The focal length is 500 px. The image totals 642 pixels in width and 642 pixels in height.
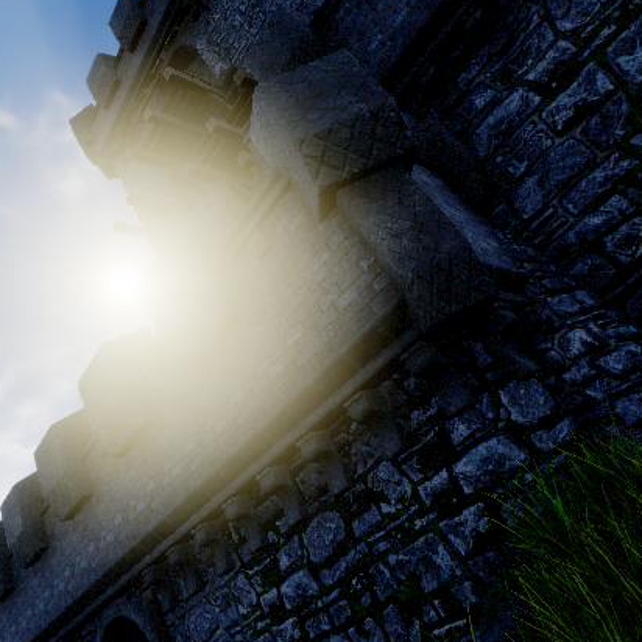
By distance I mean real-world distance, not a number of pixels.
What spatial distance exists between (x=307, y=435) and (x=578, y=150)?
5.67 metres

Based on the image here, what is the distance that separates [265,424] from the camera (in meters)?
6.92

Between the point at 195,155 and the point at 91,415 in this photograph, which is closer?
the point at 91,415

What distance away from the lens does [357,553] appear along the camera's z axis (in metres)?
6.54

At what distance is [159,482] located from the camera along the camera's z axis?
8.64 metres

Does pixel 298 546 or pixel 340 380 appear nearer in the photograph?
pixel 340 380

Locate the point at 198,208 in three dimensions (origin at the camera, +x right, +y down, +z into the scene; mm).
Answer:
(-4149, -3782, 16400)

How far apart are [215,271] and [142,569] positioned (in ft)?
19.5

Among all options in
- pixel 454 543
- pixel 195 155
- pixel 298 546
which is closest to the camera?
pixel 454 543

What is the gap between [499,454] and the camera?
552 cm

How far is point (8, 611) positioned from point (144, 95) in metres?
16.8

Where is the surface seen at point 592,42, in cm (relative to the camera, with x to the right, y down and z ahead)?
(382, -396, 771)

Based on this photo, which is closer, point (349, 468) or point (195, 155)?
point (349, 468)

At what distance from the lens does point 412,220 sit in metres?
5.86

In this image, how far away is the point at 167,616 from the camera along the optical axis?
9.16 metres

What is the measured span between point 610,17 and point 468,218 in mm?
3369

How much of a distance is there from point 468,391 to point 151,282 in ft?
17.1

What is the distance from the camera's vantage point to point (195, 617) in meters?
8.62

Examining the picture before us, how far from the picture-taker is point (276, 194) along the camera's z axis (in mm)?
6886

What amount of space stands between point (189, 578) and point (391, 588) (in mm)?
4189

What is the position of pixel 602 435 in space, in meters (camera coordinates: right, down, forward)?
(3.15, 1.31, 6.06)

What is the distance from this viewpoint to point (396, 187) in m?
6.10

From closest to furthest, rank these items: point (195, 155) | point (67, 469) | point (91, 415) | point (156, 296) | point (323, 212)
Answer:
point (323, 212)
point (156, 296)
point (91, 415)
point (67, 469)
point (195, 155)
